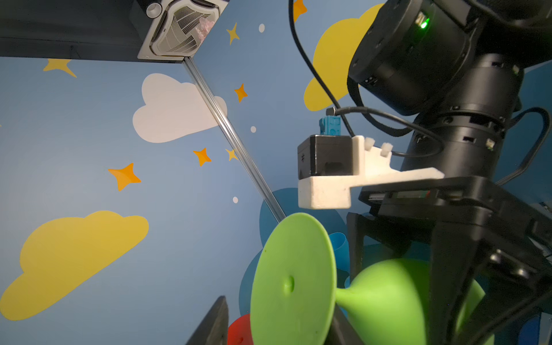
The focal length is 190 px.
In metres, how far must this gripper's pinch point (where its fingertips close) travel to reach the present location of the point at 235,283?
0.62

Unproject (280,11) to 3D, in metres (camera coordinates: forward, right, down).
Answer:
(0.580, 0.027, -0.504)

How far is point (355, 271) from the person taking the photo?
0.530ft

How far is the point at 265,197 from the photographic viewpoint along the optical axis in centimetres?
89.0

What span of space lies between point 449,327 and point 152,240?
57.1 cm

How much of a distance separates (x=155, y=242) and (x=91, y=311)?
166mm

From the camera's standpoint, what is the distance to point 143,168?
536 millimetres

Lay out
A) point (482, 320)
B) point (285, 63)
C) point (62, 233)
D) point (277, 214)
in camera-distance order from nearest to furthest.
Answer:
point (482, 320), point (62, 233), point (285, 63), point (277, 214)

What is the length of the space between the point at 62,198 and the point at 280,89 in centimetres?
63.7

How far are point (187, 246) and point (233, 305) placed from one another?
23.6 centimetres

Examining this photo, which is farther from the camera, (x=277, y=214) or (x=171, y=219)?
(x=277, y=214)

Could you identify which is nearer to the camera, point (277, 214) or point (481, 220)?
point (481, 220)

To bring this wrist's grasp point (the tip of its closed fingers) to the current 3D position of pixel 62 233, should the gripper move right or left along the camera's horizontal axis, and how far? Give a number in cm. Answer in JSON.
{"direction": "left", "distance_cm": 41.6}

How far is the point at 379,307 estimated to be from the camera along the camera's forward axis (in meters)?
0.11

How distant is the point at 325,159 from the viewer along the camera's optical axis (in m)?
0.11

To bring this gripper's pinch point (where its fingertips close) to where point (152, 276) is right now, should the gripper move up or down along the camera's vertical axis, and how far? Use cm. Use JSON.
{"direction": "down", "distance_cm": 14.3}

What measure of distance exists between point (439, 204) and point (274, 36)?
0.69 metres

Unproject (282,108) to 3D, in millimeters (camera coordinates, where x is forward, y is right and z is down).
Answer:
(705, 39, -282)

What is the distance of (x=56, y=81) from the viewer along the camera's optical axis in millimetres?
448

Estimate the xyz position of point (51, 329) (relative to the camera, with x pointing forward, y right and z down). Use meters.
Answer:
(0.342, -0.392, 0.227)

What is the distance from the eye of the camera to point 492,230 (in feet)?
0.31

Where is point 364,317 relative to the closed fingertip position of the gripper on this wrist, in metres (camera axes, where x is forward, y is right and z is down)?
(0.014, 0.053, 0.014)

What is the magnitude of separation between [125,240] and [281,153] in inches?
22.19

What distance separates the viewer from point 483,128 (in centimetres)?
12.8

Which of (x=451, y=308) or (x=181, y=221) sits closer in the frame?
(x=451, y=308)

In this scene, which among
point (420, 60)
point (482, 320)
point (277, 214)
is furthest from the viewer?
point (277, 214)

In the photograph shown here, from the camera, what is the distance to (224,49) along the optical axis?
0.70m
